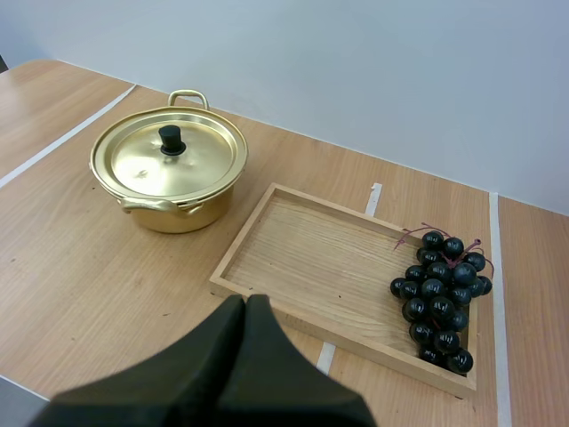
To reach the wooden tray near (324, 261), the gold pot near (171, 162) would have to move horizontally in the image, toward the right.
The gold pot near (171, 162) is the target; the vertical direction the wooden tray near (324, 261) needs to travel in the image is up.
